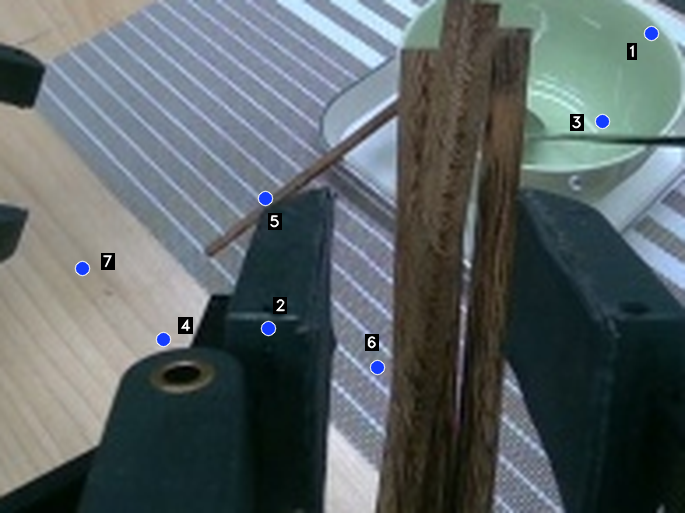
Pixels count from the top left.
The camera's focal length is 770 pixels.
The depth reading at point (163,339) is 34 cm.
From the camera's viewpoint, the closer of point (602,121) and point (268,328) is point (268,328).
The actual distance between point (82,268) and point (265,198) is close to 9 cm.
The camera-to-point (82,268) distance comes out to 36 cm.
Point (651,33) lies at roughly 33 cm from the camera.
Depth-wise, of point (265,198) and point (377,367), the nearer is point (377,367).
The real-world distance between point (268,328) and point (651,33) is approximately 31 cm.
